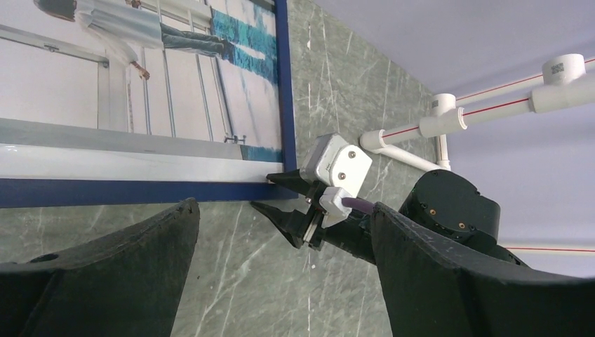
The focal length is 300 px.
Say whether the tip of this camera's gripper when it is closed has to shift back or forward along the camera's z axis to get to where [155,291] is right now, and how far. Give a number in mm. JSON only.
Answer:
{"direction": "back", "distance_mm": 46}

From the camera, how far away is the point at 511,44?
2.163ft

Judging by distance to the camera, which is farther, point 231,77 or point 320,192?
point 231,77

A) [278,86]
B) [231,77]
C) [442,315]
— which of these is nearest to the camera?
[442,315]

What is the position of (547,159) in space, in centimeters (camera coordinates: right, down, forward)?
(64.3, -2.7, 76.7)

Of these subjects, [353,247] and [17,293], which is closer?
[17,293]

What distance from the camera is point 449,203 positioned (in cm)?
23.0

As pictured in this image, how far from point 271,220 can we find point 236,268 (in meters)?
0.070

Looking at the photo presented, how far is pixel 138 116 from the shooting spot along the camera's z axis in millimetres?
302

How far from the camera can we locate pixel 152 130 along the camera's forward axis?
310 mm

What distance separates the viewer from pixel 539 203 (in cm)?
76.5

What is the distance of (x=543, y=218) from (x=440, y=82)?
43.4 cm

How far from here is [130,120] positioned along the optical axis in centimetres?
29.7

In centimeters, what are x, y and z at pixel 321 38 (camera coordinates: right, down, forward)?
(4.4, -23.3, 53.6)

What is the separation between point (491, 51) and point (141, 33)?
0.726 metres

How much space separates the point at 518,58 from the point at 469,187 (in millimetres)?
670

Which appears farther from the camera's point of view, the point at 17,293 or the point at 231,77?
the point at 231,77

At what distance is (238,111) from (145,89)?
108 mm

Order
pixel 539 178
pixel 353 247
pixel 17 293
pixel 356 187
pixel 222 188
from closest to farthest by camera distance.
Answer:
1. pixel 17 293
2. pixel 356 187
3. pixel 353 247
4. pixel 222 188
5. pixel 539 178

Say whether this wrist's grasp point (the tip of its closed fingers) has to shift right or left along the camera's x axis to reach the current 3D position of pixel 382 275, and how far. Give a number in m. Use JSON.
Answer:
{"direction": "right", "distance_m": 0.042}

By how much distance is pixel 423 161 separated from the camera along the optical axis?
70.2cm

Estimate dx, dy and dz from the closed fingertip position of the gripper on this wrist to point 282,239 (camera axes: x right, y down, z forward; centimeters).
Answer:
(-1.3, 7.6, 26.2)

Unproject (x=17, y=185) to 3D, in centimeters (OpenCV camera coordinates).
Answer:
(-21.6, 1.2, 23.2)

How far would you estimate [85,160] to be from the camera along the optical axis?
0.267 m

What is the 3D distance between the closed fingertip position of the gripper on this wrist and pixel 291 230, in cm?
13.4

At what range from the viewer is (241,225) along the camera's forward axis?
370mm
